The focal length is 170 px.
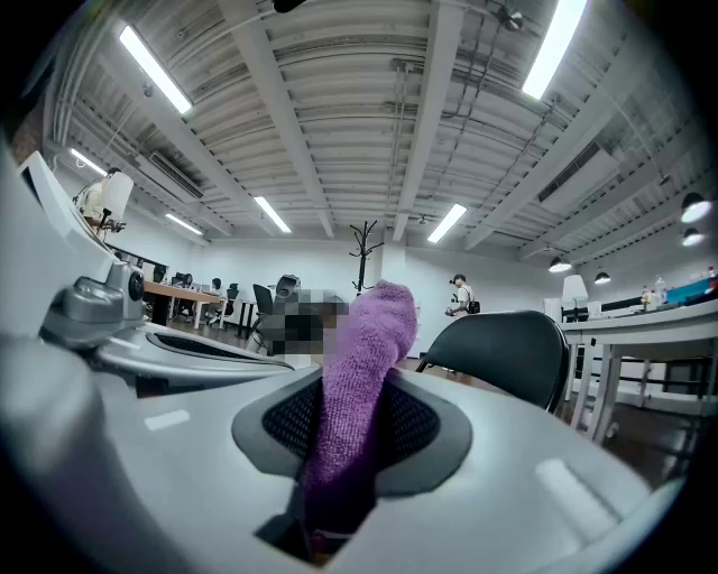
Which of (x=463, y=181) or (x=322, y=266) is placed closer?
(x=463, y=181)

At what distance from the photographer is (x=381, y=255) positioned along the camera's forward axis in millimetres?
4052

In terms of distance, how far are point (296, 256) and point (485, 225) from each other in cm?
441.0

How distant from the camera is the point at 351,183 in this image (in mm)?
2715

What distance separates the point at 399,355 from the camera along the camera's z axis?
0.096m

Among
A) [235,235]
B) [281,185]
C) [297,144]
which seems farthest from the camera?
[235,235]

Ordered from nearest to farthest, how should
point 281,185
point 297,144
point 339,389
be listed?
1. point 339,389
2. point 297,144
3. point 281,185

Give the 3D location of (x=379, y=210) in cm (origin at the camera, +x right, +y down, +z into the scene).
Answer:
(49.8, -147.8, 327.1)

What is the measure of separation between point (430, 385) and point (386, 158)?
2832 millimetres

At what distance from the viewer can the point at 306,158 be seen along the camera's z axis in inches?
82.54

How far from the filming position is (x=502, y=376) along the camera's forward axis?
0.872ft

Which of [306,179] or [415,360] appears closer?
[306,179]

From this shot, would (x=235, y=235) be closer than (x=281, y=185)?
No

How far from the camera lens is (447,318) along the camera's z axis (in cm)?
357.0

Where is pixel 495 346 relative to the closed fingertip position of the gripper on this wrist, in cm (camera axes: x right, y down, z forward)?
(34.0, 10.0, 21.5)

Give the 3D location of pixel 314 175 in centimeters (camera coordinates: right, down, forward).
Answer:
(-65.4, -173.6, 243.4)

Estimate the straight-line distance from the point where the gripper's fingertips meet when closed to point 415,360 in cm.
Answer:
354.5

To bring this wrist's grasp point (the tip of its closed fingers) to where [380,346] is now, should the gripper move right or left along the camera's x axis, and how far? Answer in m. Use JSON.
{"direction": "right", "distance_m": 0.020}

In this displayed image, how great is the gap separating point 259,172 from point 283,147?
0.771m

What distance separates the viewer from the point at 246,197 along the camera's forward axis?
9.687ft

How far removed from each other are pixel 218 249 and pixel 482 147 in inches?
259.70

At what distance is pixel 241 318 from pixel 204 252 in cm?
306.7

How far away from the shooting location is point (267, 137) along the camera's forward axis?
1.793m

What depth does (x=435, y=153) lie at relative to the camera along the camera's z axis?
6.225 feet

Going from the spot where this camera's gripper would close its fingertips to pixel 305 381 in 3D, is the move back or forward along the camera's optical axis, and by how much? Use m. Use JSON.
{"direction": "back", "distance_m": 0.032}

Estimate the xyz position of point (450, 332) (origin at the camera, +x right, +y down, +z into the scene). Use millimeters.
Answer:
(319, 167, 513)

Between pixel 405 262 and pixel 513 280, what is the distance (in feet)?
9.700
